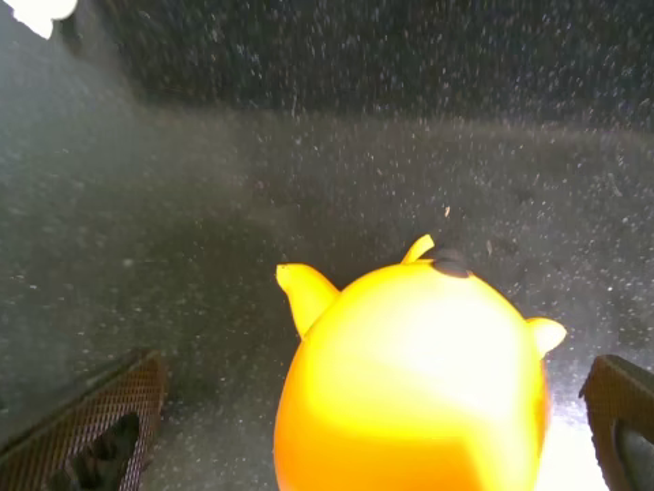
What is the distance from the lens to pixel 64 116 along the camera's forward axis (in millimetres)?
259

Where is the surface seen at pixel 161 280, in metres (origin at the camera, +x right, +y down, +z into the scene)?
(-0.085, 0.018, 0.231)

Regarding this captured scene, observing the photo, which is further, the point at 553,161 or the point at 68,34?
the point at 68,34

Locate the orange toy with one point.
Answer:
(412, 368)

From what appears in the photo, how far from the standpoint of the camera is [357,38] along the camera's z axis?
0.788ft

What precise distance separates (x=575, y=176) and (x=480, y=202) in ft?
0.16

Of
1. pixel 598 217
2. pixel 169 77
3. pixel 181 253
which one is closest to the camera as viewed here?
pixel 598 217

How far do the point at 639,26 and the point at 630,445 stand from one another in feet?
0.75

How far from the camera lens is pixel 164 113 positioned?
0.25m

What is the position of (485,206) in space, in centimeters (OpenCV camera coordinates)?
(7.8, -1.9, 21.3)

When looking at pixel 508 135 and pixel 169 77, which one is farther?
pixel 169 77

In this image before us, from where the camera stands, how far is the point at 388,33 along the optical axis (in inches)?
9.36

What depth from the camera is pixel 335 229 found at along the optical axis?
222mm

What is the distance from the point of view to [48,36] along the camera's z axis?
0.27 meters

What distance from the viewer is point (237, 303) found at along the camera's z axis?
0.729ft

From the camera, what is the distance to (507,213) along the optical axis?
211 millimetres

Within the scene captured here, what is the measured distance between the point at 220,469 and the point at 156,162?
0.525 ft

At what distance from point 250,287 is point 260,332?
0.02 meters
